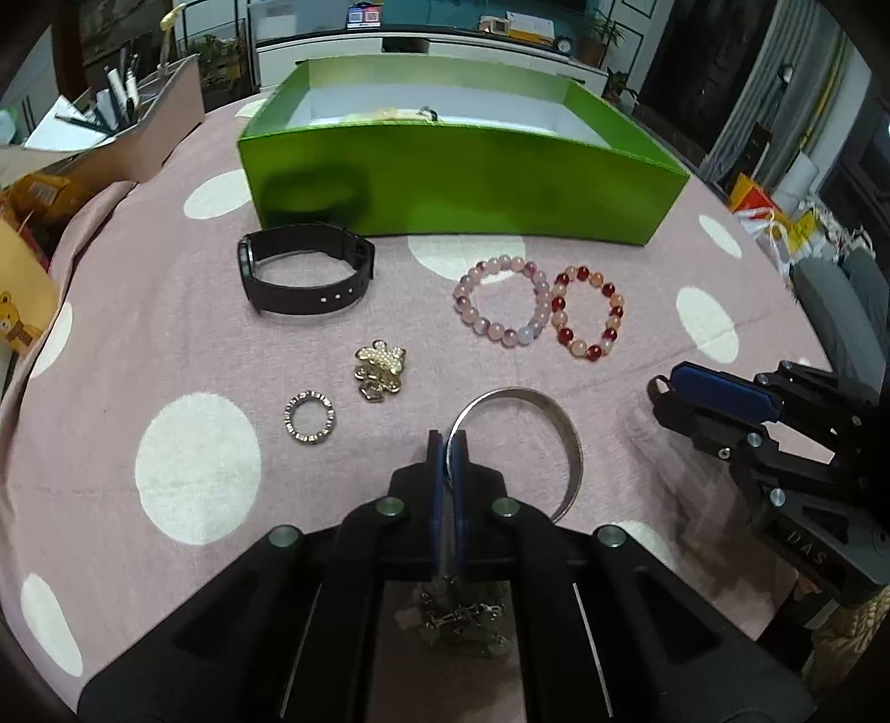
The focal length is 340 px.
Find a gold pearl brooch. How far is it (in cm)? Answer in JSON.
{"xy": [381, 367], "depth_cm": 13.5}
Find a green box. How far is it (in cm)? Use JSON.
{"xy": [456, 184], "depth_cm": 16.6}
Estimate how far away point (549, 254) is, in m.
0.20
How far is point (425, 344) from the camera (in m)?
0.16
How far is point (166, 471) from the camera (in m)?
0.11
